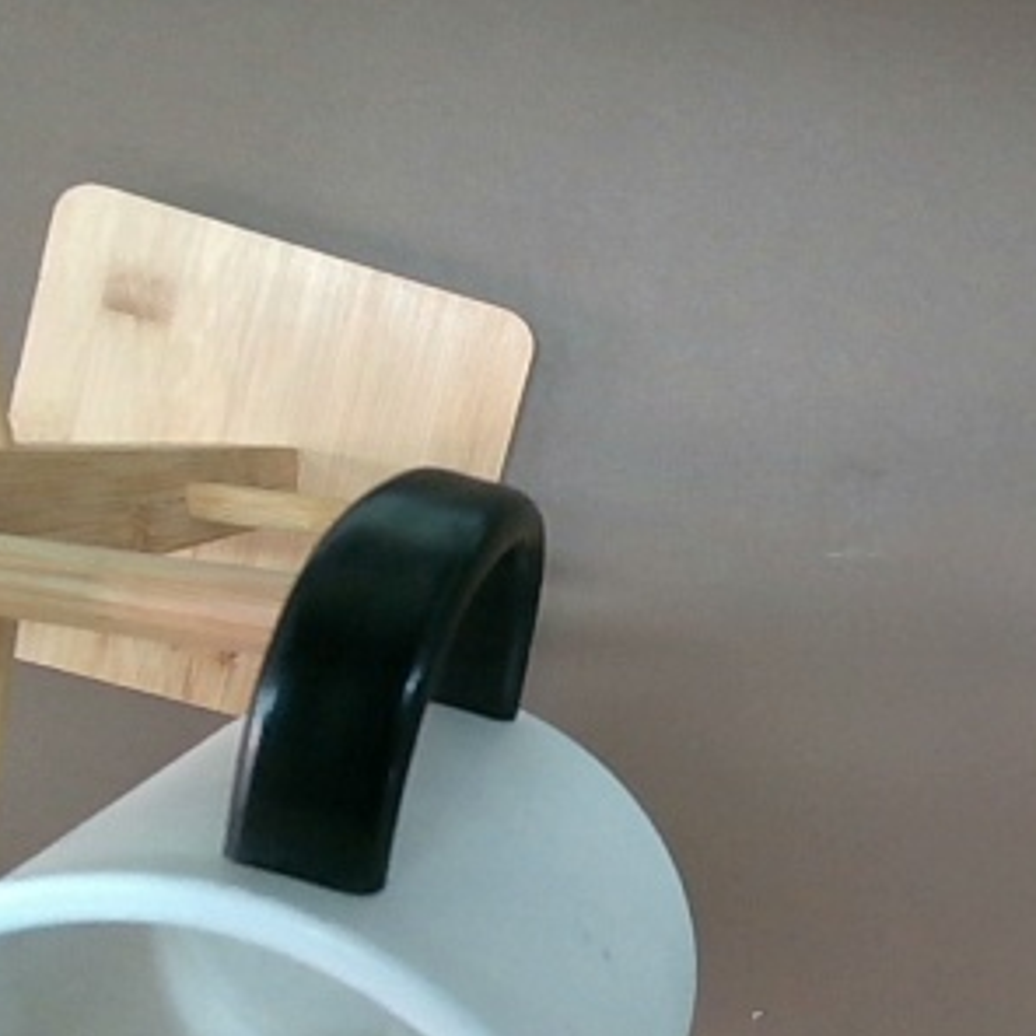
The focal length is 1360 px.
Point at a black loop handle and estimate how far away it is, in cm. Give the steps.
Location: (411, 610)
Endpoints: (332, 886), (453, 472)
Apparent span = sqrt((453 - 332)**2 + (886 - 472)**2) = 431 px
Actual span ~ 4.3 cm
Depth = focal length * actual span / apparent span = 1360 * 4.3 / 431 = 13.6 cm
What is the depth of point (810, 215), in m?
0.470
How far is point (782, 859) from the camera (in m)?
0.506
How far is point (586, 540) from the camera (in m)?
0.480
